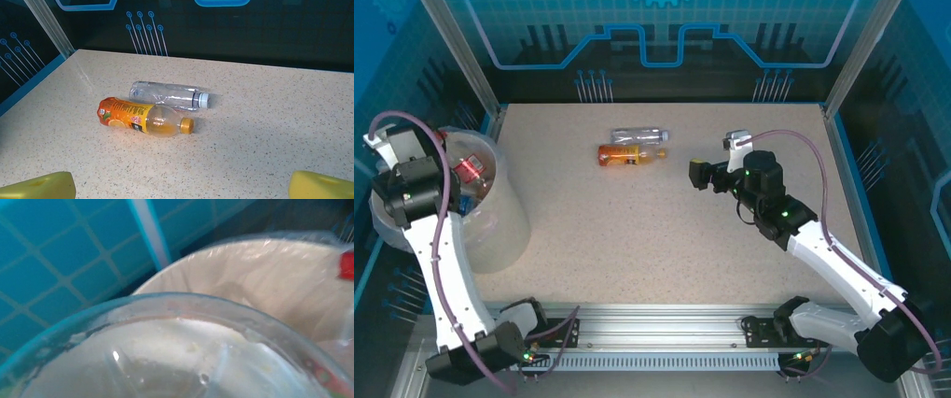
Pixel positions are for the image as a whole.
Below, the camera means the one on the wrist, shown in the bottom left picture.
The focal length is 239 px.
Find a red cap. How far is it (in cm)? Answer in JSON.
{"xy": [353, 265], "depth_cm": 16.2}
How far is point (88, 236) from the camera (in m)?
0.17
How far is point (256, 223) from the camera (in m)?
0.28
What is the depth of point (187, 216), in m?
0.21
